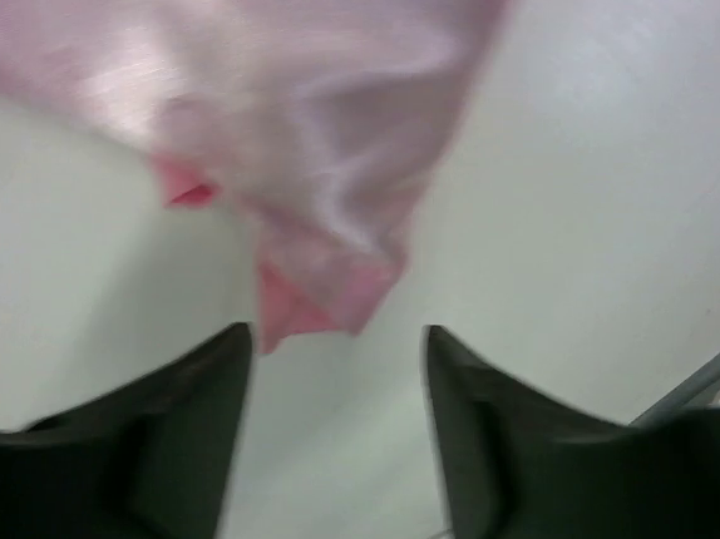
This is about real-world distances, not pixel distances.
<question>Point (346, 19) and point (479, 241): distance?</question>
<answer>Estimated: 101 millimeters.</answer>
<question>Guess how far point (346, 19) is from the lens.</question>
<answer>I'd estimate 172 millimeters.</answer>
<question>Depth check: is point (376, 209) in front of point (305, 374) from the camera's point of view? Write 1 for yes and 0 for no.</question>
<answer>1</answer>
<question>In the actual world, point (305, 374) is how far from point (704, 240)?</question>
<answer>Around 189 millimeters.</answer>
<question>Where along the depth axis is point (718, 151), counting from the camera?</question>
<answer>It's roughly 194 millimeters from the lens.</answer>
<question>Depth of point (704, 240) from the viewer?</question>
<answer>That's 211 millimeters.</answer>
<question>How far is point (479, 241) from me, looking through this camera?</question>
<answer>210 millimeters, roughly.</answer>
